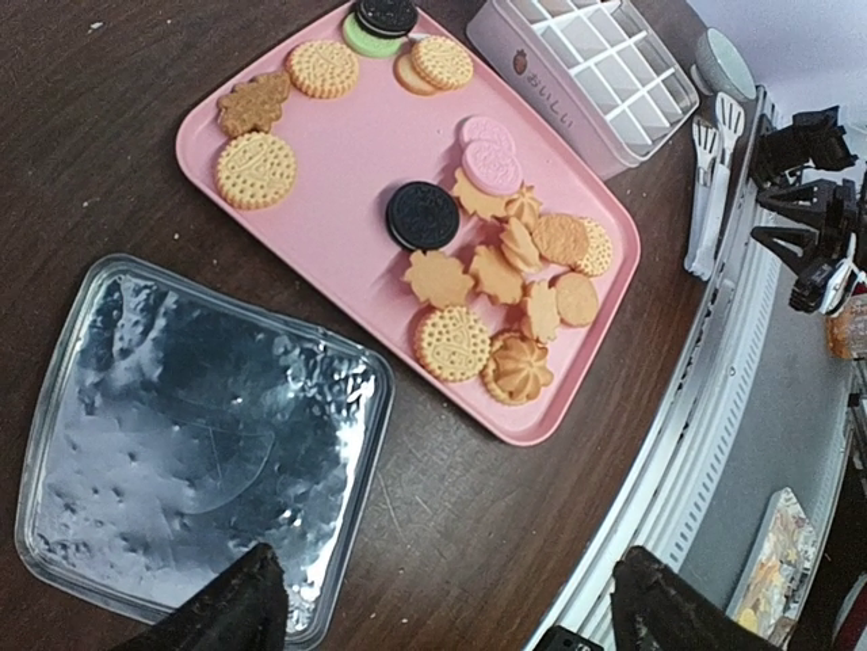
Which direction of camera yaw, left or right, would bring the round tan cookie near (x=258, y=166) closer to the middle of the image?
Left.
To centre the round tan cookie, which direction would be counterproductive to pan, left or right?
Right.
